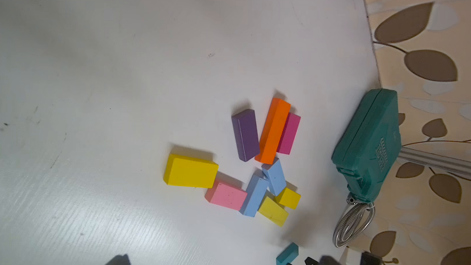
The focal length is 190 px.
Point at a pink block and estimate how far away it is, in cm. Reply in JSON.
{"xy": [225, 195], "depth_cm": 26.1}
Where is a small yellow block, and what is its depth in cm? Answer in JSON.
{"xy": [188, 171], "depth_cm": 21.7}
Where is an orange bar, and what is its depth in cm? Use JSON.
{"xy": [279, 108], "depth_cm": 27.6}
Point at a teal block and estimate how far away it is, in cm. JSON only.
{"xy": [289, 254], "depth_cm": 42.2}
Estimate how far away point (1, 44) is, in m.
0.127
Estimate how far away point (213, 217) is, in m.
0.279
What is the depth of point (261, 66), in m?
0.252
